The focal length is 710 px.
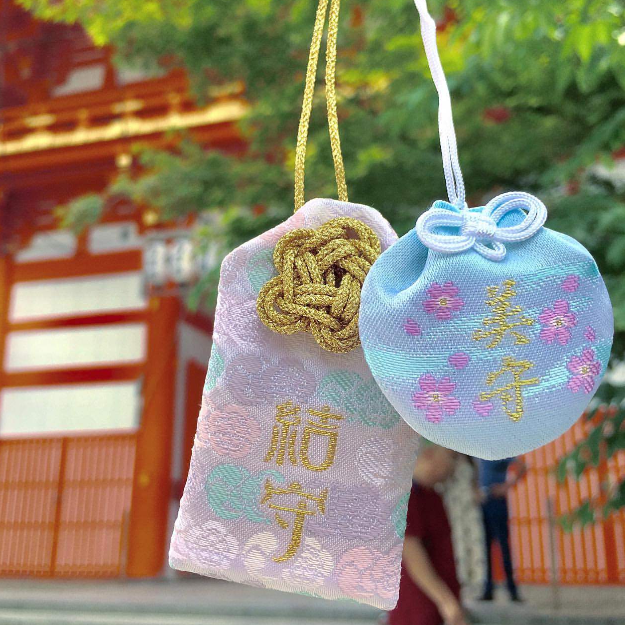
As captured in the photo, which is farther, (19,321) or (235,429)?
(19,321)

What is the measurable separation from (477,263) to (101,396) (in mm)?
6676

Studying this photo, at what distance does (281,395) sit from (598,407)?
6.58 ft

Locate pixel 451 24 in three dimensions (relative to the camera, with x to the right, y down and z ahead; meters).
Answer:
(0.82, -1.69, 4.15)

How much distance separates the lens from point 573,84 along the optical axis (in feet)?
10.0

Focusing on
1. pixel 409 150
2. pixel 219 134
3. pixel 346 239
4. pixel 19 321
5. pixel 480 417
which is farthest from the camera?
pixel 19 321

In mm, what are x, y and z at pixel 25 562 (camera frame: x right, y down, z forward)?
(-2691, 2349, 6798)

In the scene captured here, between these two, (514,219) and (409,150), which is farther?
(409,150)

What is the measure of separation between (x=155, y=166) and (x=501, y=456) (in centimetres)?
413

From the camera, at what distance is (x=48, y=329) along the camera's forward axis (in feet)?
22.8

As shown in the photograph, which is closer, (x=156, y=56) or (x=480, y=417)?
(x=480, y=417)

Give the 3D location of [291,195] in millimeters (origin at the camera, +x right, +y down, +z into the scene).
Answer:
(-99, -552, 3371)

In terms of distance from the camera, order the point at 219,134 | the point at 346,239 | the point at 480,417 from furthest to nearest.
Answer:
the point at 219,134 > the point at 346,239 > the point at 480,417

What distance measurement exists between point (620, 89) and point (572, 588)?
397 cm

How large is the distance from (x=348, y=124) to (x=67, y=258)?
455cm

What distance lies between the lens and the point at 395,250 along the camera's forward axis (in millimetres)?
476

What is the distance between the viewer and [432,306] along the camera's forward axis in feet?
1.47

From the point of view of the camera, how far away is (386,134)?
132 inches

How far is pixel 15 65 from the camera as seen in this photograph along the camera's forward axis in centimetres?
717

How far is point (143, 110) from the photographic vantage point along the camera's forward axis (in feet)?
20.6

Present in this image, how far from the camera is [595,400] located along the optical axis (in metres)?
2.86

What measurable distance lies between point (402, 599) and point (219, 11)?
2665mm

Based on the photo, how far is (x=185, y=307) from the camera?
679 centimetres
